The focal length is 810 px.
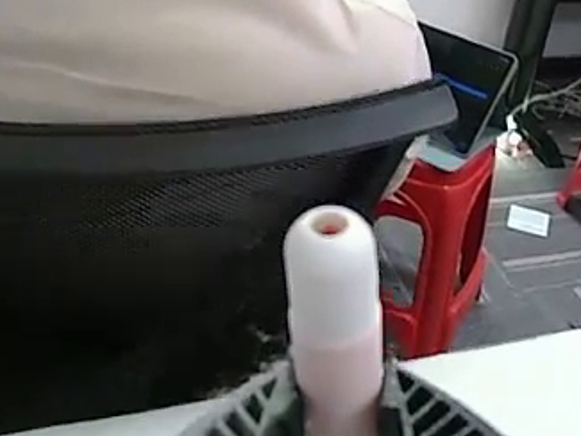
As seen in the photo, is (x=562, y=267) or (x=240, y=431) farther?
(x=562, y=267)

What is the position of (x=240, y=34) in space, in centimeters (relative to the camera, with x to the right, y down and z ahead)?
(-3.0, -11.1, 49.6)

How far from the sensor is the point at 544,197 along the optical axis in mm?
2163

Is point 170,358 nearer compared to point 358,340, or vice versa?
point 358,340

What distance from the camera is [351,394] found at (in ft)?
0.413

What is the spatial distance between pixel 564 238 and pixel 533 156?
41.4cm

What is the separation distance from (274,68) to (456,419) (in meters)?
0.406

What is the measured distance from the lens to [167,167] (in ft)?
1.476

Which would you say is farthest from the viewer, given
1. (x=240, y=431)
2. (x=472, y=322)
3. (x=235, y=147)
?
(x=472, y=322)

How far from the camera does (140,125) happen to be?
0.454 metres

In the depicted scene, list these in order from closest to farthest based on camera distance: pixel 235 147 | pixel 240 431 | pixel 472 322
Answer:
1. pixel 240 431
2. pixel 235 147
3. pixel 472 322

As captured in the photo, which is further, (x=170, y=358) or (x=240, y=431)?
(x=170, y=358)

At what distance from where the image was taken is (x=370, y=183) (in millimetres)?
535

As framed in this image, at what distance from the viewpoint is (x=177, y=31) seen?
48.3 cm

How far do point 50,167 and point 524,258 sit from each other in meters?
1.663

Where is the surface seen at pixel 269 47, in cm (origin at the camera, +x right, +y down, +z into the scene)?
(-1.3, -10.5, 50.1)

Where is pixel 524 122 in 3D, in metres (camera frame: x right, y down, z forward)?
(0.717, -0.294, 2.429)

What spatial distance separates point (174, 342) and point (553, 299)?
4.669 feet

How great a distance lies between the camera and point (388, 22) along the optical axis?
0.560 meters

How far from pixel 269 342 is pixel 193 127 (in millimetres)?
194

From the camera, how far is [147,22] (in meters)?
0.480

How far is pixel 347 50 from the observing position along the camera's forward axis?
0.530 meters
